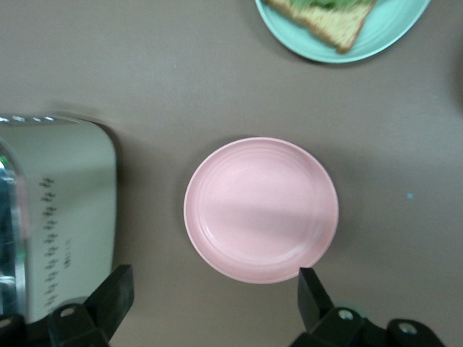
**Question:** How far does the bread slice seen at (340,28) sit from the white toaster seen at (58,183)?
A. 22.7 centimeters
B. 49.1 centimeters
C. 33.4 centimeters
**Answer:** C

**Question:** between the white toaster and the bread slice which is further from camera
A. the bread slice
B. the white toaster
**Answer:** A

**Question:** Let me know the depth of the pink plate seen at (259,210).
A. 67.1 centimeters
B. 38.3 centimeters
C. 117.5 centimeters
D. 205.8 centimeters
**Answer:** B

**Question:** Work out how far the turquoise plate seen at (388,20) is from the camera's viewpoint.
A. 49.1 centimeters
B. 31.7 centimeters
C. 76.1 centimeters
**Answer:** B

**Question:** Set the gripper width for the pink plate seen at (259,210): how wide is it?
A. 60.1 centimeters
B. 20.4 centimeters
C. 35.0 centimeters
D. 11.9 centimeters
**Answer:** B

